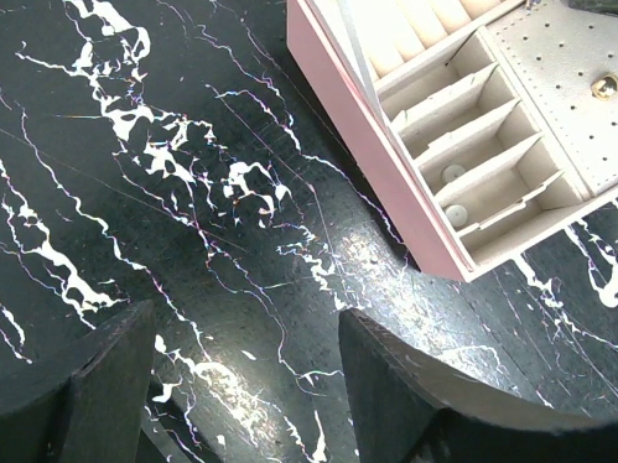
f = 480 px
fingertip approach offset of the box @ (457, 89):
13.2 cm
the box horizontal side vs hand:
right
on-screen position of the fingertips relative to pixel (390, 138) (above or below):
below
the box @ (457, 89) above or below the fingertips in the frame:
above
